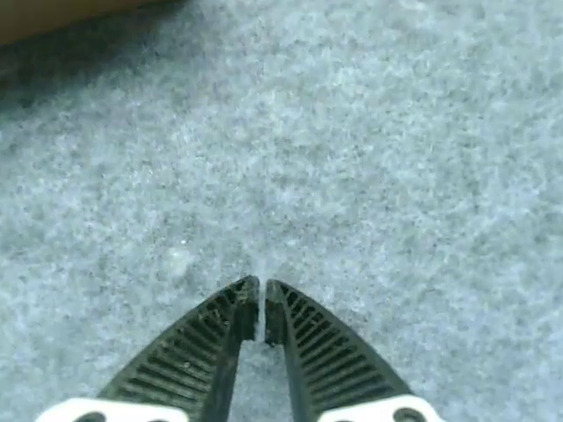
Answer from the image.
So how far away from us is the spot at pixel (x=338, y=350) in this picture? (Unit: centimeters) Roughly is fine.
9 centimeters

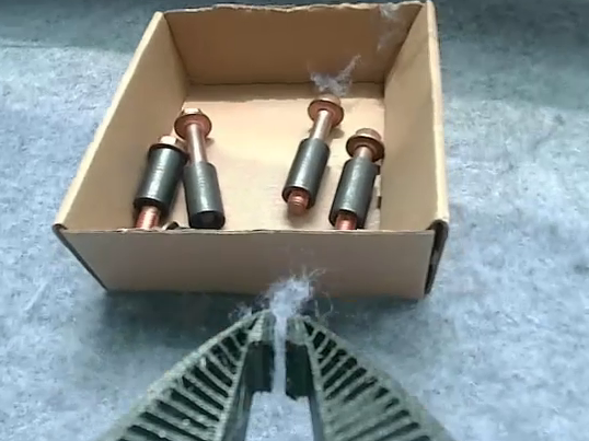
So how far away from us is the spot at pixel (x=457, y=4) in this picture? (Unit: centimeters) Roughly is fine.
34 centimeters

